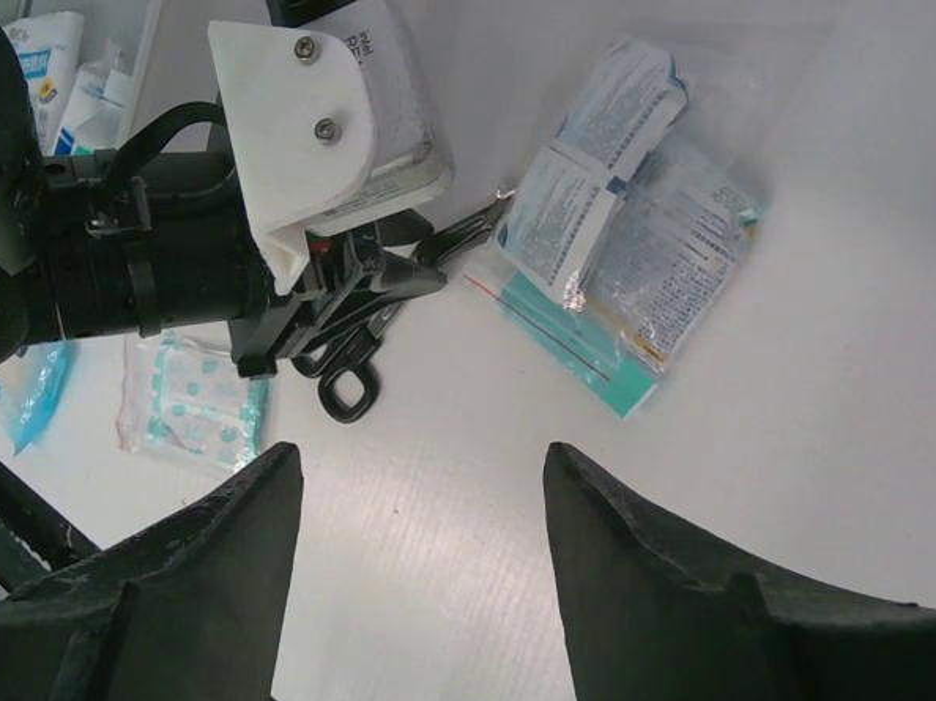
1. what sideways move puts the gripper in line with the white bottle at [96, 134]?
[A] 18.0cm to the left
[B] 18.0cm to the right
[A]
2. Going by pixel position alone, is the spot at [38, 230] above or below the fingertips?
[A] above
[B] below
[A]
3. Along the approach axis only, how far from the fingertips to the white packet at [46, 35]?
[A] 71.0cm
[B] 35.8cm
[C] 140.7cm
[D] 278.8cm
[B]
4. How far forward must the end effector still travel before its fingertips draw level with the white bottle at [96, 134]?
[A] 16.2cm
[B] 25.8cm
[B]
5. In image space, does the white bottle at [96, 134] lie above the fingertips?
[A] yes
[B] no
[A]
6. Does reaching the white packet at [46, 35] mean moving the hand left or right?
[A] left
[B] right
[A]
